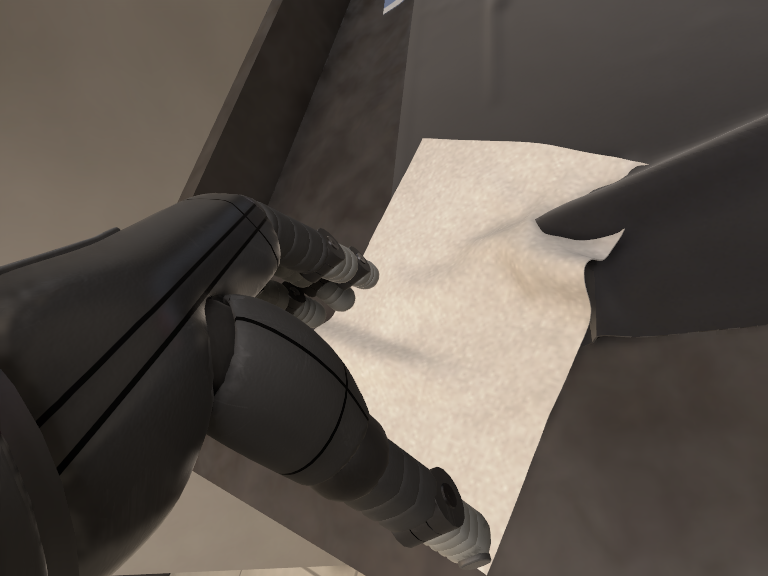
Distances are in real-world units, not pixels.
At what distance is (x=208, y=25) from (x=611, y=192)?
0.764 metres

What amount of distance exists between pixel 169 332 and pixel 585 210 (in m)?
0.252

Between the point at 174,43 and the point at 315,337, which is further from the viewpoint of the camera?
the point at 174,43

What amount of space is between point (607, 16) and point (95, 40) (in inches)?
26.05

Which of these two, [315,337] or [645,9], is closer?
[315,337]

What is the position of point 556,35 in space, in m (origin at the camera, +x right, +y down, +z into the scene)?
(0.133, -0.195, 0.356)

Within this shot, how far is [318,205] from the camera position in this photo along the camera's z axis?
46.2 cm

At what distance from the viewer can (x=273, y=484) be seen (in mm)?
348

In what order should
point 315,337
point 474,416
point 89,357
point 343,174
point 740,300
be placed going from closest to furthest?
point 89,357
point 315,337
point 740,300
point 474,416
point 343,174

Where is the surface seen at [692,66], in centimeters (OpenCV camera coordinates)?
(18.6, -13.3, 27.7)

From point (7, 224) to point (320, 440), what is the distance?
2.246 feet

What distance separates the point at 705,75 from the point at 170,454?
1.098 ft

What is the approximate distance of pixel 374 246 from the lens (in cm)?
38.5

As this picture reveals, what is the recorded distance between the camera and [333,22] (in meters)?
0.591

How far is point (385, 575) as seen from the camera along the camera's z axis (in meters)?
0.266

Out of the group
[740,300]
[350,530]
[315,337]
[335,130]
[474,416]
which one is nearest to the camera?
[315,337]

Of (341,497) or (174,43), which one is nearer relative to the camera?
(341,497)

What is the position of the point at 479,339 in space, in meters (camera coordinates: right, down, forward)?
(0.060, 0.032, 0.289)

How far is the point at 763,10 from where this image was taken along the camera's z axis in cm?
26.4

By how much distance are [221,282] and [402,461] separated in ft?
0.177

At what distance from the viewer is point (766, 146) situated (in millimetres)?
223

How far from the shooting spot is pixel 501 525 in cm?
23.9

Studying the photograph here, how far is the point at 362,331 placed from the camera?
35.2 centimetres
